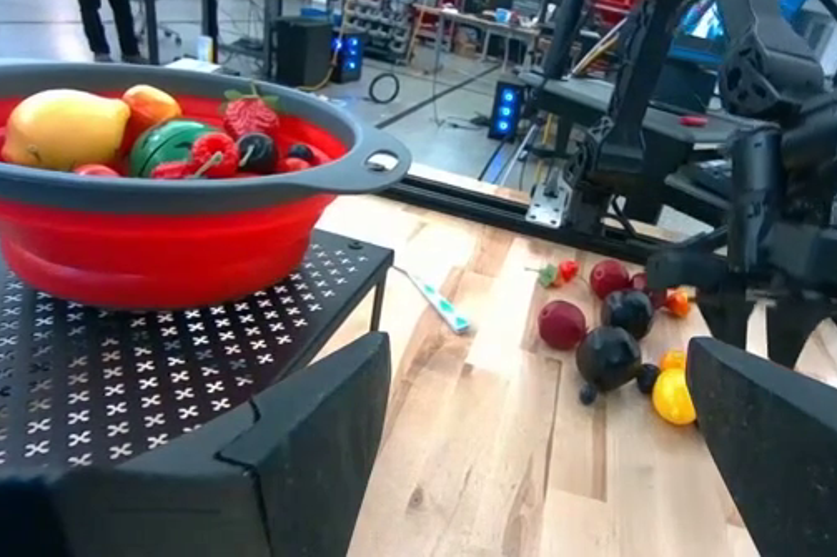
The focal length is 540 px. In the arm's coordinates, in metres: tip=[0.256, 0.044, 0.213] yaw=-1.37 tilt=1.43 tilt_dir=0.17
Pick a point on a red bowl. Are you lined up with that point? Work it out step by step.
Red bowl: at (153, 243)
Where the gripper would land if lowered vertically: below the picture
Error right in the picture ~ -0.134 m
Error up in the picture ~ 0.096 m
Picture right, in the arm's axes = (cos(yaw), sin(yaw)) = (cos(-1.37), sin(-1.37)) = (0.199, -0.980)
Picture up, in the arm's axes = (-sin(yaw), cos(yaw)) = (0.980, 0.199)
Move = error right * picture right + error up * picture up = -0.134 * (0.199, -0.980) + 0.096 * (0.980, 0.199) = (0.067, 0.150) m
Goal = tip + move = (0.256, 0.044) + (0.067, 0.150) = (0.323, 0.194) m
Distance to move = sqrt(0.067**2 + 0.150**2) = 0.164 m
Lined up (within 0.02 m)? 0.164 >= 0.02, so no
